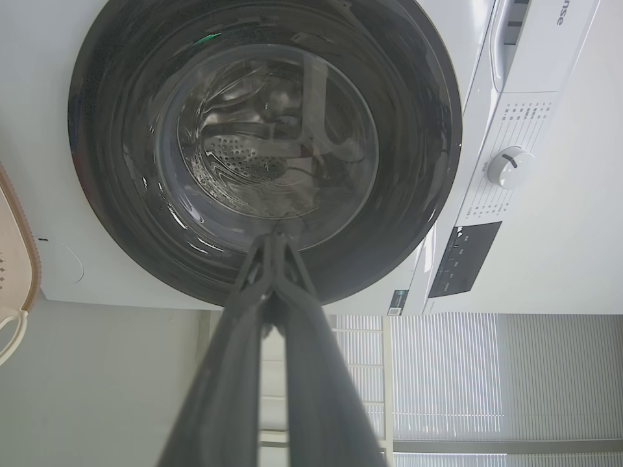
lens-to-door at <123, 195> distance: 41.8 centimeters
